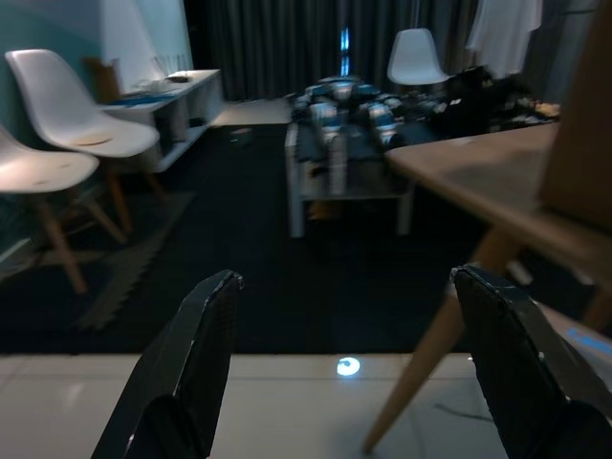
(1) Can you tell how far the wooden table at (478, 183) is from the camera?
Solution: roughly 0.461 m
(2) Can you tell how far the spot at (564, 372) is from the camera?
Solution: roughly 0.068 m
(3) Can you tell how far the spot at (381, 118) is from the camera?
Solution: roughly 1.360 m
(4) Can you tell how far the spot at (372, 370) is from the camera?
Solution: roughly 1.076 m
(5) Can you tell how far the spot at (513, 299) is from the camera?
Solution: roughly 0.085 m
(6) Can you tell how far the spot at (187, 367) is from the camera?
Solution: roughly 0.070 m
